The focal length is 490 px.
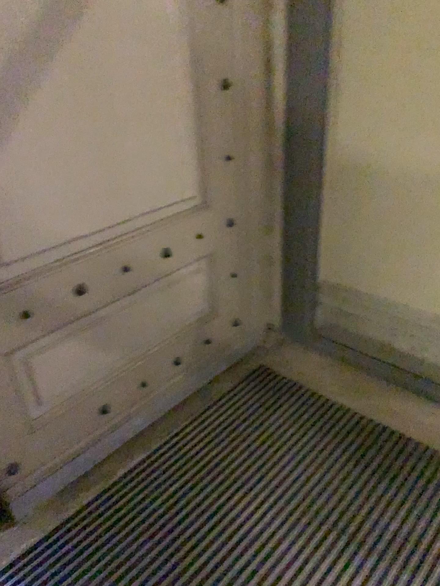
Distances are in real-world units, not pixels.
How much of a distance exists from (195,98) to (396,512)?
155 centimetres

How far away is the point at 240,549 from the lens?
58.8 inches

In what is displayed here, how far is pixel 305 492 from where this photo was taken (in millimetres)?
1667

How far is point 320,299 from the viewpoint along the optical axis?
253 centimetres

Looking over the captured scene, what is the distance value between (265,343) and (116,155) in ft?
4.08

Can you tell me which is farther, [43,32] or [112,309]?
[112,309]

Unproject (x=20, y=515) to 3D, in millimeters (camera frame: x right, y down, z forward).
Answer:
(-659, 759, 1612)

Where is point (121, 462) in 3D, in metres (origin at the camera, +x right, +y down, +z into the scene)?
(-0.37, 0.66, 1.82)

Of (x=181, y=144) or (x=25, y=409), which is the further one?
(x=181, y=144)

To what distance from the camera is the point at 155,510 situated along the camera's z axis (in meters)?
1.64

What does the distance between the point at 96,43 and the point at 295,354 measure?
1591 millimetres

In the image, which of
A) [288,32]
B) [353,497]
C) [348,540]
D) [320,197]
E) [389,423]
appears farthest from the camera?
[320,197]

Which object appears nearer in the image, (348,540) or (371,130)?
(348,540)

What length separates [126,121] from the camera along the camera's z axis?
1.52 m

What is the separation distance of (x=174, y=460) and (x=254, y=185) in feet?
3.72

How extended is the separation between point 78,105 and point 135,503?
4.27 ft

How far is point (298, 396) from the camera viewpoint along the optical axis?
2.10 meters

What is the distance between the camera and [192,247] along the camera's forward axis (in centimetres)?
191

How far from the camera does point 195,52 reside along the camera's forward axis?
5.37 ft

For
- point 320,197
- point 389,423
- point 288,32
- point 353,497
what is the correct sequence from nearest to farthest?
point 353,497, point 288,32, point 389,423, point 320,197

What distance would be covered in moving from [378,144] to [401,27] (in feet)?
1.43

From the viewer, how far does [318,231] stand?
7.87 feet

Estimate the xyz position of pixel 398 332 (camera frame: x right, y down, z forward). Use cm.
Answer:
(84, 21, 228)
